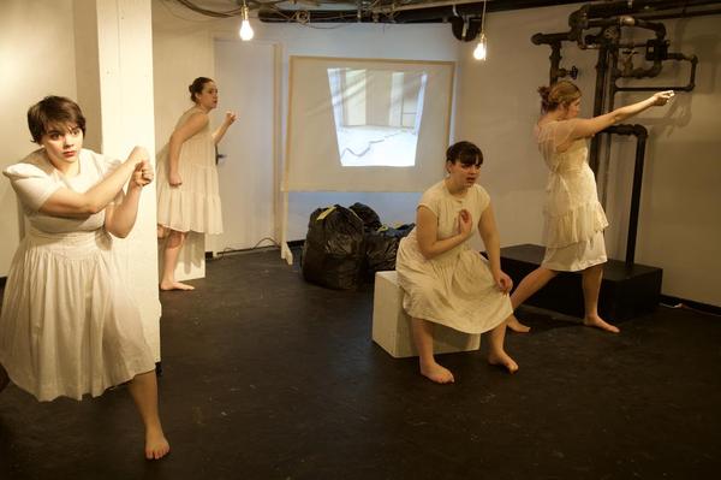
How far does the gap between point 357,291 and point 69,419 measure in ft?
7.82

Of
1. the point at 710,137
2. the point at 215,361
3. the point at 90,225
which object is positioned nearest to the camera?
the point at 90,225

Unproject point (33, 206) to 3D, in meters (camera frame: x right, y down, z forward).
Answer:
(-1.02, -0.10, 2.03)

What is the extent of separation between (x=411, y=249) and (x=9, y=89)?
2.93 metres

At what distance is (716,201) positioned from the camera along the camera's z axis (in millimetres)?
4359

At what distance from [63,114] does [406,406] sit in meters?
1.81

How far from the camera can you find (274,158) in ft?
19.2

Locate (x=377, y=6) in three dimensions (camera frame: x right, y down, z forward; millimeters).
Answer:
(140, -1870, 5219)

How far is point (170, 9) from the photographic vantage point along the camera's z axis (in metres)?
4.86

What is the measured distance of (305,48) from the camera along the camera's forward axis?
18.8 feet

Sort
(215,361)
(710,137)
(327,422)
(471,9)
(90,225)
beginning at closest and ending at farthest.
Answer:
1. (90,225)
2. (327,422)
3. (215,361)
4. (710,137)
5. (471,9)

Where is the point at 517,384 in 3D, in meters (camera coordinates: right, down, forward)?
(0.76, 0.70, 3.17)

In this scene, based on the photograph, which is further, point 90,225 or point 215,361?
point 215,361

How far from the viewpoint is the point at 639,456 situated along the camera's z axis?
2.54 metres

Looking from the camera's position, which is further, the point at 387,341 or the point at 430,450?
the point at 387,341

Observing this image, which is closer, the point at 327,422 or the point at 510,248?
the point at 327,422

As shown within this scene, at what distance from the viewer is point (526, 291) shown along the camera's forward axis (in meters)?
3.95

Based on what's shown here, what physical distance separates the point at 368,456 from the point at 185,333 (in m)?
1.62

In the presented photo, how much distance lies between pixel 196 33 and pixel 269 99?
947 millimetres

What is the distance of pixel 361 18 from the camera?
5367 millimetres

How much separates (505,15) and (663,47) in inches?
59.1

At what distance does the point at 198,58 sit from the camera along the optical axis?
5004 mm

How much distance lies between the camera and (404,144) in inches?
230
